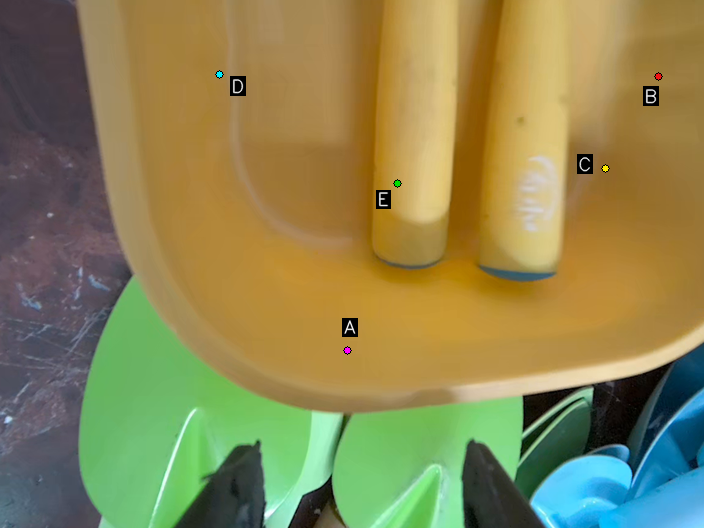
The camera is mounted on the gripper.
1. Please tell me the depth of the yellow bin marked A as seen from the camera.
10.4 cm.
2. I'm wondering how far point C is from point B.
3.2 cm.
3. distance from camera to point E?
12.0 cm.
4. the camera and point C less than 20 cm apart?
Yes.
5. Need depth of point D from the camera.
11.7 cm.
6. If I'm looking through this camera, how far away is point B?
13.2 cm.
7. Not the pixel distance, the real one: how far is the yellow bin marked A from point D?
8.2 cm.
